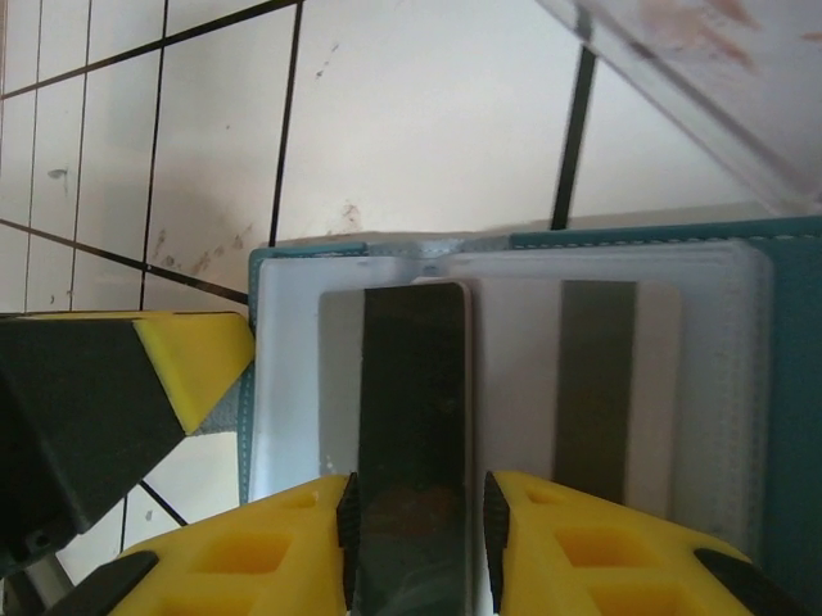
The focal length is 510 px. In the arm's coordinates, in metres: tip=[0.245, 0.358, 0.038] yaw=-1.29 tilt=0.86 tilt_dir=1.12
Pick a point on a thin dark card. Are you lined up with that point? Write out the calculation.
Thin dark card: pixel (415, 420)
Spot straight below the gripper: (453, 489)
Error right in the picture: about -0.008 m
Error up in the picture: about 0.013 m
Picture right, in the arm's axes = (cos(yaw), sin(yaw)) = (cos(-1.29), sin(-1.29)) = (0.277, -0.961)
Picture up, in the arm's axes = (-sin(yaw), cos(yaw)) = (0.961, 0.277)
Move = error right * picture right + error up * picture up = -0.008 * (0.277, -0.961) + 0.013 * (0.961, 0.277) = (0.010, 0.011) m
New position = tip + move = (0.245, 0.358) + (0.010, 0.011) = (0.255, 0.369) m
Distance to move = sqrt(0.010^2 + 0.011^2) = 0.015 m
Lined up (within 0.02 m)? 0.015 < 0.02, so yes
